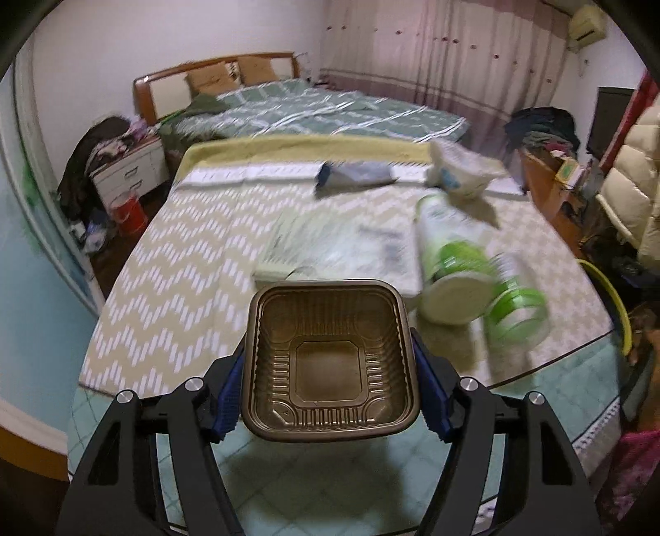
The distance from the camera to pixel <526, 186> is 1.00 metres.
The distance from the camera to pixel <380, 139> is 0.40 metres.
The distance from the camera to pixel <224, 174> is 0.34 metres.
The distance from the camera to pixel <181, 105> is 1.58 metres.
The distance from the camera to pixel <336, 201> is 0.30 metres.
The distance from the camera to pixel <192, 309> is 0.18 metres.
